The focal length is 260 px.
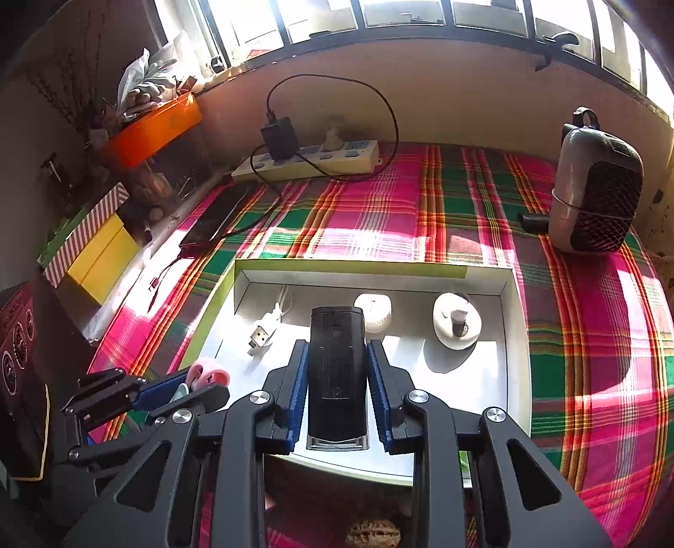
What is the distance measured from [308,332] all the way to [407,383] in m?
0.13

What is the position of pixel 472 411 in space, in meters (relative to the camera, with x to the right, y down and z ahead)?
(0.091, 0.085, 0.139)

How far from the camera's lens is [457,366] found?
0.527ft

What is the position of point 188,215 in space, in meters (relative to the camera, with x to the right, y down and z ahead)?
(-0.278, -0.127, 0.423)

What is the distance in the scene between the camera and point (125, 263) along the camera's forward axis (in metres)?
0.37

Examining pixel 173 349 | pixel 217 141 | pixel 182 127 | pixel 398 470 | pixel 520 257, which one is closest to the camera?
pixel 398 470

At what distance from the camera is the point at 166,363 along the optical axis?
0.22 metres

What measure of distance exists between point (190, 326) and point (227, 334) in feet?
0.19

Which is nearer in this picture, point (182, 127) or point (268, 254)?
point (268, 254)

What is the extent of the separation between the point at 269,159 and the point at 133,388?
1.339ft

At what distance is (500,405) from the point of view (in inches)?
5.27

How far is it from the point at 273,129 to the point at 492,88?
360 mm

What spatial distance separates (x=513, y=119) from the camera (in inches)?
11.28

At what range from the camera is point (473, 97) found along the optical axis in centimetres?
29.0

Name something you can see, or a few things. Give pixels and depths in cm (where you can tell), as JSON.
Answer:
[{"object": "power strip", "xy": [344, 164], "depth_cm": 34.5}, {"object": "walnut", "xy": [373, 534]}, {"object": "pink-green plaid cloth", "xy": [421, 210], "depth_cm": 27.3}, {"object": "tray", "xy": [511, 337], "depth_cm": 15.1}]

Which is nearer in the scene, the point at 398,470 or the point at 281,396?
the point at 281,396

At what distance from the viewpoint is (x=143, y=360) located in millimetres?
228

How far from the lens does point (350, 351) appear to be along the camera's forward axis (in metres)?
0.11
